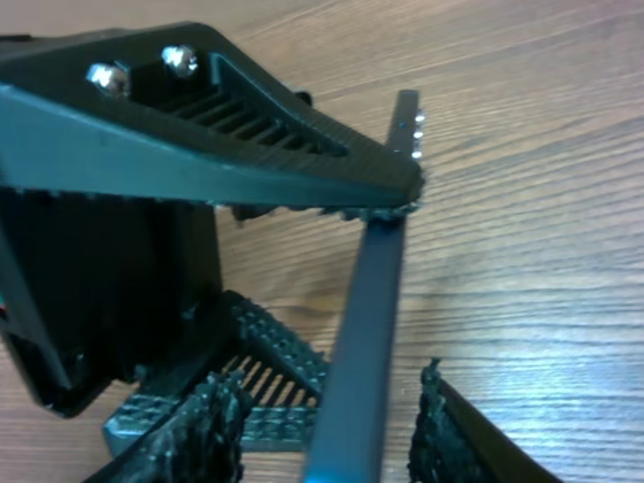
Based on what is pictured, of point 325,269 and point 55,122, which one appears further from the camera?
point 325,269

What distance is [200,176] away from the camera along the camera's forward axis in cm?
7.7

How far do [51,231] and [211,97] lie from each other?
0.156 feet

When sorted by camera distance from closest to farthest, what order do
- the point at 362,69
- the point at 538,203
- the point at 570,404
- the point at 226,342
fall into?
the point at 226,342 → the point at 570,404 → the point at 538,203 → the point at 362,69

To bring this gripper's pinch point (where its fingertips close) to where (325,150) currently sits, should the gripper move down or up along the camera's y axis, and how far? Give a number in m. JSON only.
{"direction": "up", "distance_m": 0.054}

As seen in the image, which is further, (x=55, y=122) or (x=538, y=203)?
(x=538, y=203)

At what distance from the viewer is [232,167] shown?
0.251 feet

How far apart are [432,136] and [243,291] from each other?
0.194 metres

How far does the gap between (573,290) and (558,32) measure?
0.761 feet

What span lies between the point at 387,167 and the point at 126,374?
0.365ft

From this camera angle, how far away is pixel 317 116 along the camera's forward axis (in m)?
0.099

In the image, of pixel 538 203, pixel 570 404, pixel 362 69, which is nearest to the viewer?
pixel 570 404

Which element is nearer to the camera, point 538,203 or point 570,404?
point 570,404

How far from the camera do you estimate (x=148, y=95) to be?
0.095m

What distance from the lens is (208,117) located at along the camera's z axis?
98 millimetres

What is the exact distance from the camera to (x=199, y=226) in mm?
149

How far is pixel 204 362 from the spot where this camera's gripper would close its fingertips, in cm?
6.8

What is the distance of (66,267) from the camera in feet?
0.347

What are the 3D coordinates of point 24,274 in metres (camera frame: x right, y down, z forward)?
(-0.065, 0.007, 0.096)

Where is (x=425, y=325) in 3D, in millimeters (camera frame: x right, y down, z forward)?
(66, 53, 275)

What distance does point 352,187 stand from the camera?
80mm

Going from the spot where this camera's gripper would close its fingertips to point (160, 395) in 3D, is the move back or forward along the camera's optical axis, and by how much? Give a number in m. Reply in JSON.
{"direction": "forward", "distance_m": 0.043}

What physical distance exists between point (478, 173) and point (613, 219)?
9.2cm

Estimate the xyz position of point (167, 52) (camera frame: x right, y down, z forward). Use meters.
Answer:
(-0.035, -0.043, 0.100)

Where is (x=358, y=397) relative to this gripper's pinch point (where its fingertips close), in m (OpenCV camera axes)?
(0.003, -0.014, -0.038)

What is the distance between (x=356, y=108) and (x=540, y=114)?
0.506 feet

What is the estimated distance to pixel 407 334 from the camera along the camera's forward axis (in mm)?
276
